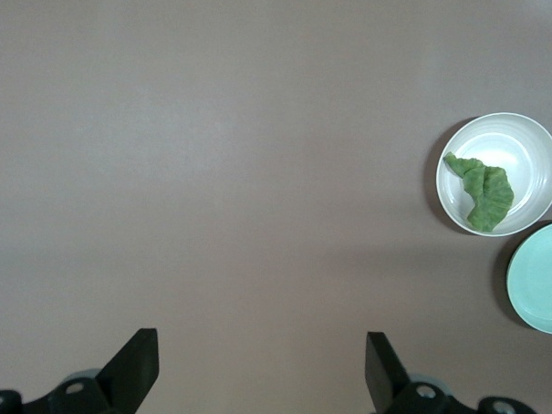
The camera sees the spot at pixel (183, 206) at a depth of 0.608 m.
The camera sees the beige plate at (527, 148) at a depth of 0.565 m.
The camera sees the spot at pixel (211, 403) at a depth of 0.648 m.
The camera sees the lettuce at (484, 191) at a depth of 0.566 m.
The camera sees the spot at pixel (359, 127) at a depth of 0.580 m.
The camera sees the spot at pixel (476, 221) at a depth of 0.568 m.
